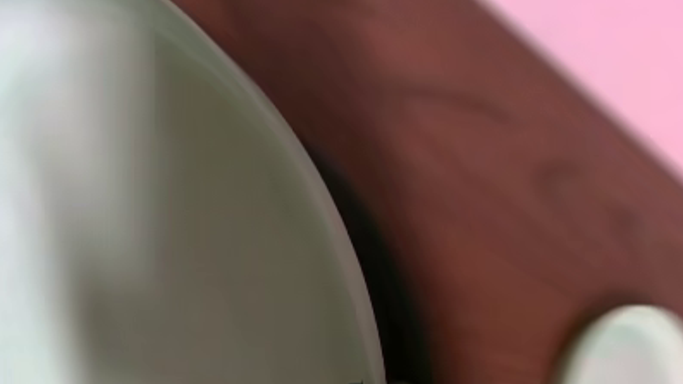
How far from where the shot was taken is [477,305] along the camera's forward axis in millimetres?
341

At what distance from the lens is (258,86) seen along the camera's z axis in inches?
11.42

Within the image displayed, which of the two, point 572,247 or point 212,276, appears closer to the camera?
point 212,276

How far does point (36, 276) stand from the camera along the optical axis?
133 mm

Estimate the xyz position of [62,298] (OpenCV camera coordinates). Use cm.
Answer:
(-6.4, 2.5, 13.1)

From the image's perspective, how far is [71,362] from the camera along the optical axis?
131 mm

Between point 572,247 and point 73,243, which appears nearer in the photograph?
point 73,243

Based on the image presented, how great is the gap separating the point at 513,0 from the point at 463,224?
151mm

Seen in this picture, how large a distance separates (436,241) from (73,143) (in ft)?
0.78

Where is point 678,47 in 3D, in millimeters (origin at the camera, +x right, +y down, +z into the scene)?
(218, -93, 353)

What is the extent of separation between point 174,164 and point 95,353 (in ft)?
0.16

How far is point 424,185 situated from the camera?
1.100 feet

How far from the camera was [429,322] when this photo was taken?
1.047ft

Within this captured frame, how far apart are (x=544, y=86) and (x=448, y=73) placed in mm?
96

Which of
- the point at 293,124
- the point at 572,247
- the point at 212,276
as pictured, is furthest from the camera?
the point at 572,247

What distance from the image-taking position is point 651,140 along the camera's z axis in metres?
0.45

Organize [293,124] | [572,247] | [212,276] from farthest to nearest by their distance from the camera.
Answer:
[572,247]
[293,124]
[212,276]

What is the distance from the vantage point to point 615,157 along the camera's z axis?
444 mm

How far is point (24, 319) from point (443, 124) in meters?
0.27

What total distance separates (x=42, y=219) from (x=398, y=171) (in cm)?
22.2

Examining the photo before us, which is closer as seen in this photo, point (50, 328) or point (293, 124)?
point (50, 328)

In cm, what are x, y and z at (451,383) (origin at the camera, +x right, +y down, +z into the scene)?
(6.5, 11.2, 31.9)

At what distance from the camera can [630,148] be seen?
1.496 ft
